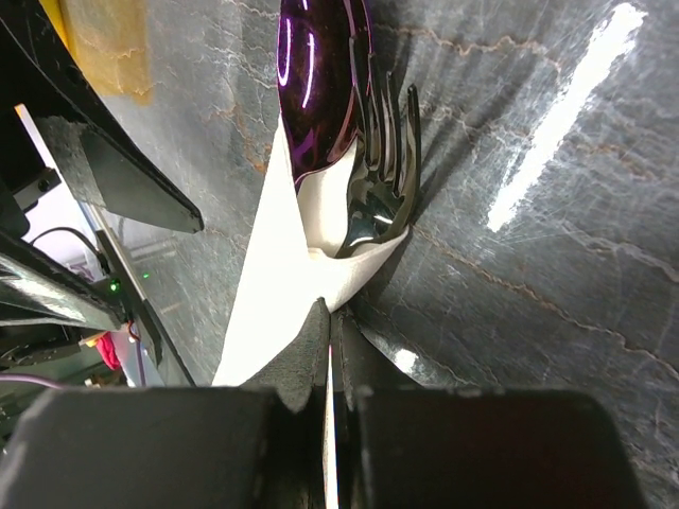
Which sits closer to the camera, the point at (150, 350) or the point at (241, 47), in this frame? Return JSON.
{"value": "point at (241, 47)"}
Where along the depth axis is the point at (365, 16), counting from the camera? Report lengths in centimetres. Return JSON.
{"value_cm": 9.9}
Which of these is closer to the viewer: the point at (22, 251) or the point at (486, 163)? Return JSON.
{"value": "point at (486, 163)"}
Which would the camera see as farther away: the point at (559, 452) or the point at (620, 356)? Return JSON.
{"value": "point at (620, 356)"}
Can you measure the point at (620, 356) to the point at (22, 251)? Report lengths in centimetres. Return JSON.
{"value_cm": 17.5}
